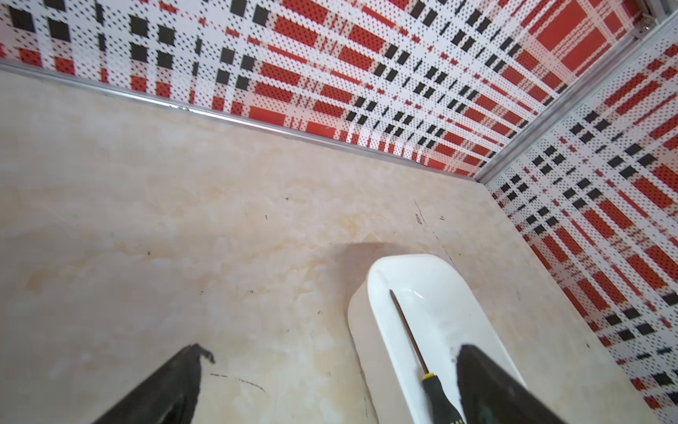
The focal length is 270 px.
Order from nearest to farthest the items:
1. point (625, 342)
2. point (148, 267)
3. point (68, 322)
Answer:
point (68, 322) → point (148, 267) → point (625, 342)

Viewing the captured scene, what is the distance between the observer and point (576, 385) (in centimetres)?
44.8

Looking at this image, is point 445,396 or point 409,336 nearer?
point 445,396

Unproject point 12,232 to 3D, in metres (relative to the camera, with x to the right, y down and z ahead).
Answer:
(-0.258, 0.015, 0.200)

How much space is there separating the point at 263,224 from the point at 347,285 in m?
0.126

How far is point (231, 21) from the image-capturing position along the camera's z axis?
35.1cm

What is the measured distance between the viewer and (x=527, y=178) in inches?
29.55

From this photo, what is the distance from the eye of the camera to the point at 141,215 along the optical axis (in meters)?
0.257

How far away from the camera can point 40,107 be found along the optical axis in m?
0.269

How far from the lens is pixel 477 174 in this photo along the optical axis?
82.4 centimetres

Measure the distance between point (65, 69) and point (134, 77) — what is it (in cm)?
7.4

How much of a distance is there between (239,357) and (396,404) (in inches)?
5.42

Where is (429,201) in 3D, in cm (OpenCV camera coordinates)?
(19.0, -2.1, 57.6)

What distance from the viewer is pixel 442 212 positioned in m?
0.575

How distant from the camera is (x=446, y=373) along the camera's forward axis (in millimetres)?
332

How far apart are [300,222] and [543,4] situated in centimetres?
55.1

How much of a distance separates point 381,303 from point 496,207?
1.811 feet

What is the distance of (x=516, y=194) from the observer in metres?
0.770

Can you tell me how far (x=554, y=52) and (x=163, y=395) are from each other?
784mm

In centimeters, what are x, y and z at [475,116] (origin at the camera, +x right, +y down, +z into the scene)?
(32.4, -21.5, 65.4)

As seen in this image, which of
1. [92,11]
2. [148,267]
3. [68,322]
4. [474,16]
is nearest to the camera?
[68,322]

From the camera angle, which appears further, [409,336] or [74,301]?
[409,336]

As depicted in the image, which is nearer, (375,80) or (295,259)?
(295,259)
